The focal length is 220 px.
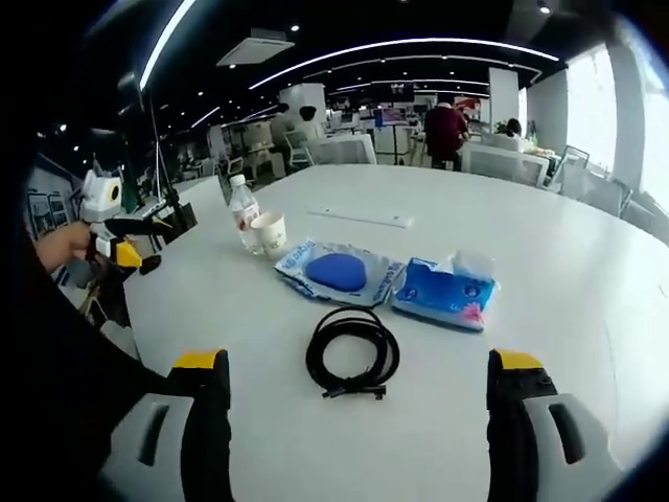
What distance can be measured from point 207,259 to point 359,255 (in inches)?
16.24

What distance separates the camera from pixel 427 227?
1.738ft

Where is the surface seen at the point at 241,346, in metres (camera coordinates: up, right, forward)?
(-0.145, -0.172, 0.291)

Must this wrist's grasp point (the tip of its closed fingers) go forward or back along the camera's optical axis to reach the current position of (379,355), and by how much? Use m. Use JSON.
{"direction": "forward", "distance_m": 0.133}

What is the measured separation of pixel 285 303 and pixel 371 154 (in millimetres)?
1041

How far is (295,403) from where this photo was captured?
22.1 cm

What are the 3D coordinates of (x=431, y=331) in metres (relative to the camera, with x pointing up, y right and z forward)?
(-0.112, 0.114, 0.291)

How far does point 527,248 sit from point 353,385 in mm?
498

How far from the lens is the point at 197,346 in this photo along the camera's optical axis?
0.934 ft

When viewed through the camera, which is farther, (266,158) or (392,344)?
(266,158)

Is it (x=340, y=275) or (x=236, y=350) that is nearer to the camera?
(x=236, y=350)

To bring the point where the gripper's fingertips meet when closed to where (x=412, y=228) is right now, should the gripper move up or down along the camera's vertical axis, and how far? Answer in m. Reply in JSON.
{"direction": "up", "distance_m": 0.117}

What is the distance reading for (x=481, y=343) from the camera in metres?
0.258

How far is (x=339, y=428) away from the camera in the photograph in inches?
7.61

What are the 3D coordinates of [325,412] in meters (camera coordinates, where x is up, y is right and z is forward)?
(-0.188, -0.031, 0.211)

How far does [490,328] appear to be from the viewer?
0.273 m

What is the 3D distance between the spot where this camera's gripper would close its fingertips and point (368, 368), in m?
0.158

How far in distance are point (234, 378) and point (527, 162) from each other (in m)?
1.301

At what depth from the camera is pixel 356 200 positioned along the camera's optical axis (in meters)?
0.707

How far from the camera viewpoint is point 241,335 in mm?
309

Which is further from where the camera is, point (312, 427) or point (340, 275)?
point (340, 275)

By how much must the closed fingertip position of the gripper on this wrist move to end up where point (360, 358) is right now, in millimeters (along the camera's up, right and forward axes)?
(-83, -1, 142)

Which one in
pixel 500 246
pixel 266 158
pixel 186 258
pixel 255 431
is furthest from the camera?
pixel 266 158

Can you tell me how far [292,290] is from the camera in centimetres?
38.9

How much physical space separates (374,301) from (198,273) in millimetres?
441

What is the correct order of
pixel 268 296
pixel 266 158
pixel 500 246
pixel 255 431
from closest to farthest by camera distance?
1. pixel 255 431
2. pixel 268 296
3. pixel 500 246
4. pixel 266 158

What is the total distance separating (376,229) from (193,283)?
1.542 feet
